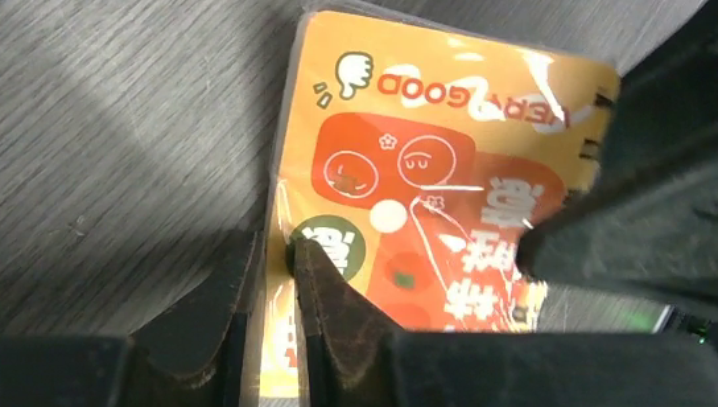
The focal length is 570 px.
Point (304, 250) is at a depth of 13.0 cm.
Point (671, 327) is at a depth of 38.8 cm.
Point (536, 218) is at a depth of 15.6 cm.
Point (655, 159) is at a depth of 13.0 cm.
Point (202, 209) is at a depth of 13.8 cm.
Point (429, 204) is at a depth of 15.0 cm.
